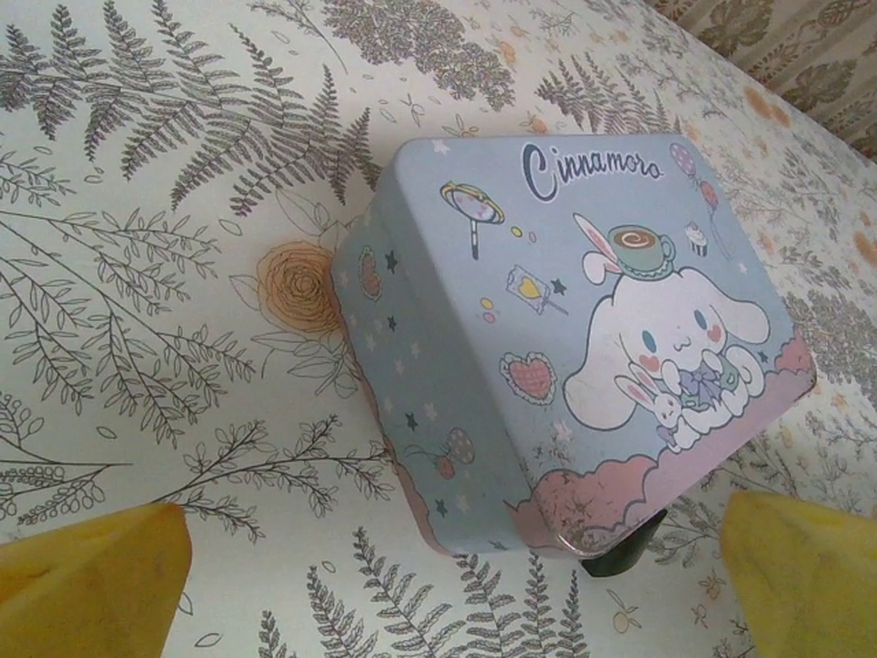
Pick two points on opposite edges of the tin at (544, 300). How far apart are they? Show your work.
Real span ≈ 12.8 cm
Edges: (458, 140), (658, 513)
Apparent span = √((658 - 458)² + (513 - 140)²) = 423 px
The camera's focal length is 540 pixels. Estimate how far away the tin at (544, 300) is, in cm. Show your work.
Depth = focal length × real span / apparent span = 540 × 12.8 / 423 = 16.3 cm
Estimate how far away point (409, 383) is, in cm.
17.5
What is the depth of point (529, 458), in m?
0.138
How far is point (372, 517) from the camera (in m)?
0.188
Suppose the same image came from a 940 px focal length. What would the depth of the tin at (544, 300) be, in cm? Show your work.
Depth = focal length × real span / apparent span = 940 × 12.8 / 423 = 28.4 cm
